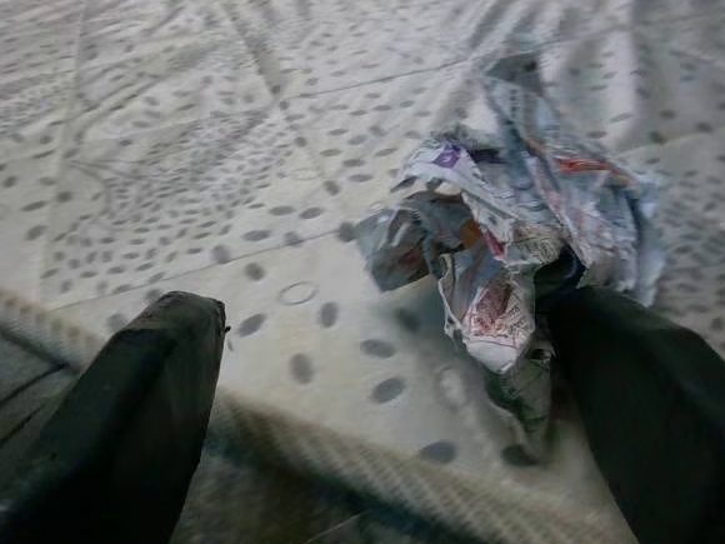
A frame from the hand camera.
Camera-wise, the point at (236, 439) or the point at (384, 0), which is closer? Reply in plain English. Depth-wise, of the point at (236, 439) and the point at (384, 0), the nearer is the point at (236, 439).
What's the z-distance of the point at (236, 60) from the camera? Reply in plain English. From where the picture was taken, the point at (236, 60) is about 0.273 meters away.
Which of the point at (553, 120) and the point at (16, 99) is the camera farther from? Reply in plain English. Of the two, the point at (553, 120) and the point at (16, 99), the farther is the point at (16, 99).
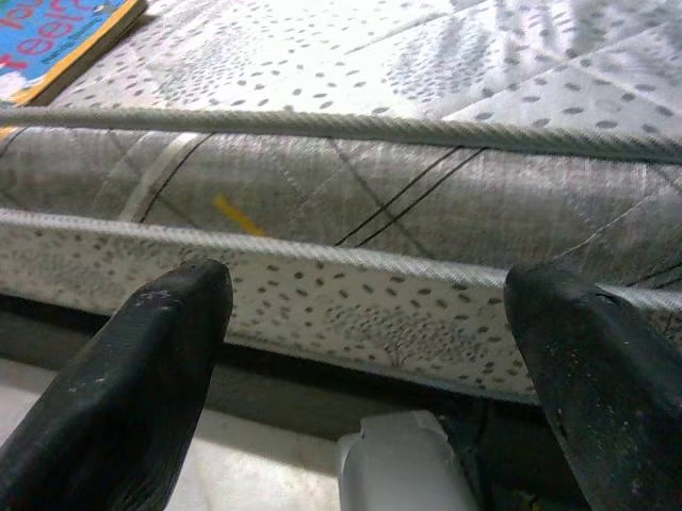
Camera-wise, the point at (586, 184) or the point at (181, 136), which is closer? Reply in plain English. Depth-wise, of the point at (586, 184) and the point at (181, 136), the nearer is the point at (586, 184).
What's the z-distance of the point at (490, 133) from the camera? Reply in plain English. From where the picture was taken, the point at (490, 133) is about 0.204 meters away.
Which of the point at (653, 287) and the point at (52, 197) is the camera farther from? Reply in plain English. Of the two, the point at (653, 287) and the point at (52, 197), the farther is the point at (52, 197).
